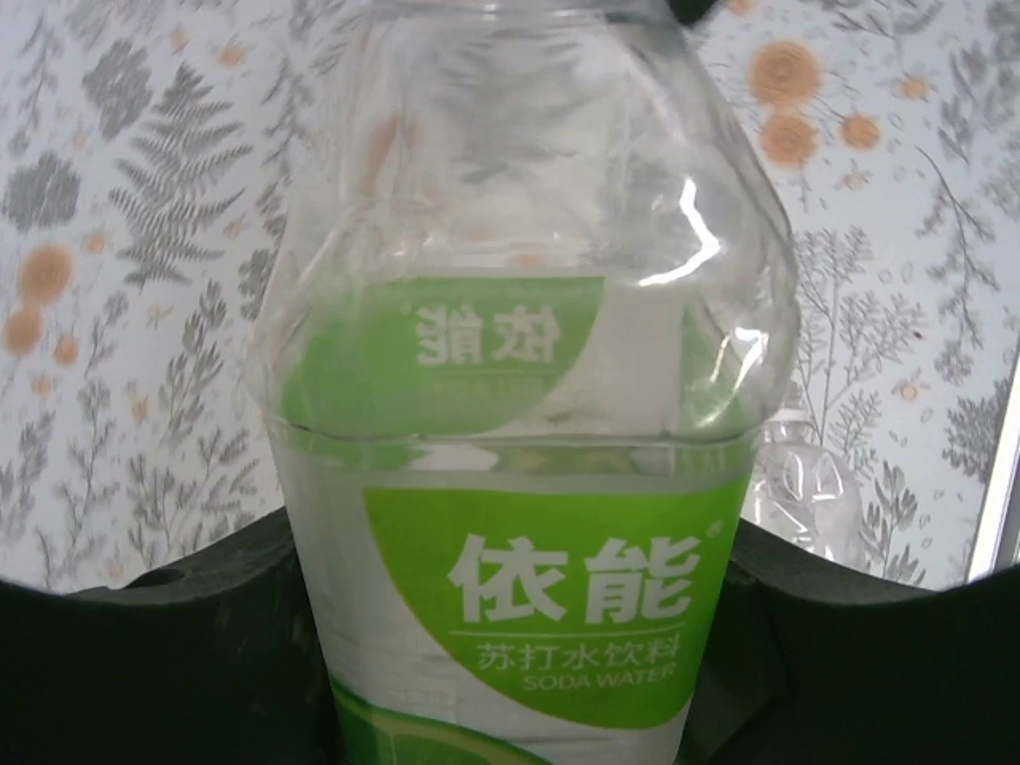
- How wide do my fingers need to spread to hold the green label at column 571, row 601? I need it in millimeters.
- About 39 mm.
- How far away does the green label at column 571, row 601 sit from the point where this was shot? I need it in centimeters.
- Maybe 7.3 cm.
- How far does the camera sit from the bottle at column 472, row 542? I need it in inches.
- 2.8 in or so.
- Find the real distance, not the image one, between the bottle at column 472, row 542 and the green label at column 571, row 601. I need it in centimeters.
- That's roughly 1.4 cm.
